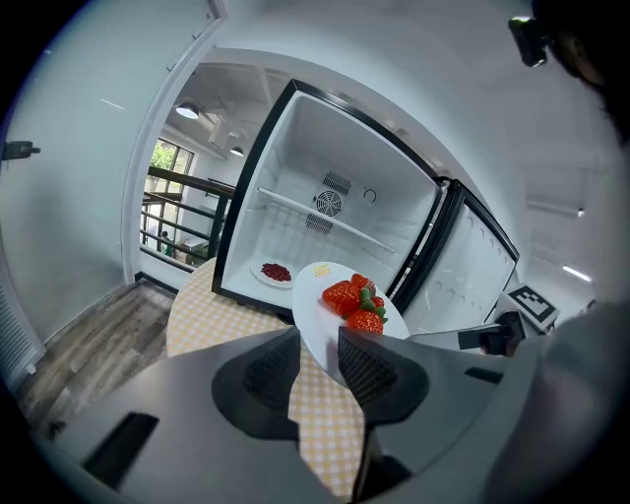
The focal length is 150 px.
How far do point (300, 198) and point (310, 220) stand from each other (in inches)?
3.09

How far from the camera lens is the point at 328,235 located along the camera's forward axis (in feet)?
1.638

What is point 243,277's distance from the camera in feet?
1.102

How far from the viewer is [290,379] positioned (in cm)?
9.0

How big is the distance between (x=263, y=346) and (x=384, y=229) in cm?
44.6

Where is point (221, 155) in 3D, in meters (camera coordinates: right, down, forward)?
(-2.793, -2.900, 3.498)

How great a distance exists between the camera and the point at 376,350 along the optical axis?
0.231 ft

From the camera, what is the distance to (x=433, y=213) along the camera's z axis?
0.988ft

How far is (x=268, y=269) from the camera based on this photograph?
1.321 ft

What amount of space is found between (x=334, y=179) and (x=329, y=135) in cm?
16.0

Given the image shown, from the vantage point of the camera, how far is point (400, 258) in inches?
13.49

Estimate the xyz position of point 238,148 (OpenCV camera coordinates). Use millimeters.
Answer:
(-2442, -3299, 3797)

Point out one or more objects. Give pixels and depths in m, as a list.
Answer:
- plate (317, 296): 0.142 m

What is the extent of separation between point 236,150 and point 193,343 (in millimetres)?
5437

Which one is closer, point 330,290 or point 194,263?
point 330,290

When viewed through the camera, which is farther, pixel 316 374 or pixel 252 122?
pixel 252 122

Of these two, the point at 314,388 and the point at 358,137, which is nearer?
the point at 314,388

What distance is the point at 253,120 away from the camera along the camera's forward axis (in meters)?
3.108
